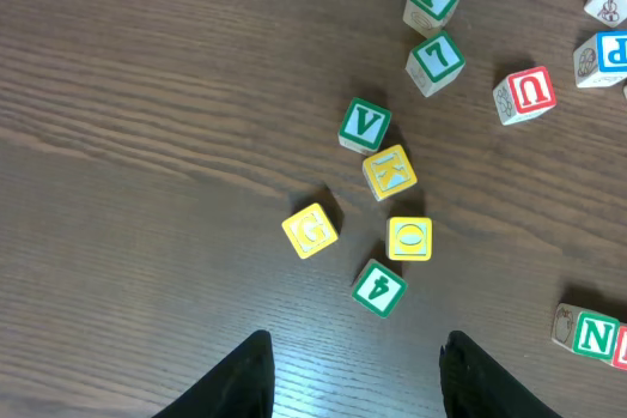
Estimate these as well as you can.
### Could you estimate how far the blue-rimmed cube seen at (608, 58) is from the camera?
About 0.278 m.

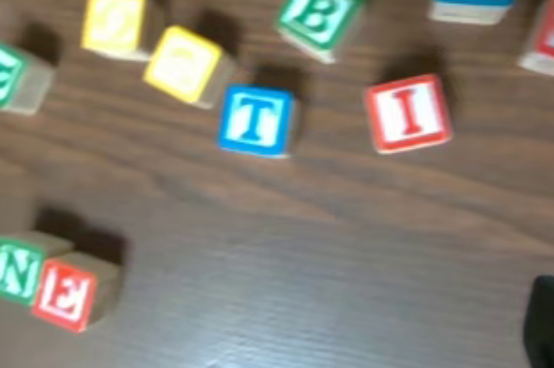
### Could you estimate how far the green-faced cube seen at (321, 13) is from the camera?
About 0.264 m.

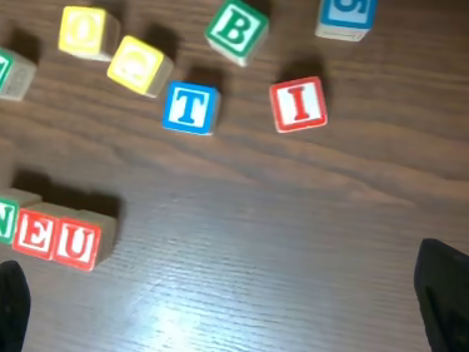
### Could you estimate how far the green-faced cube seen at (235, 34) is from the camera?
About 0.252 m.

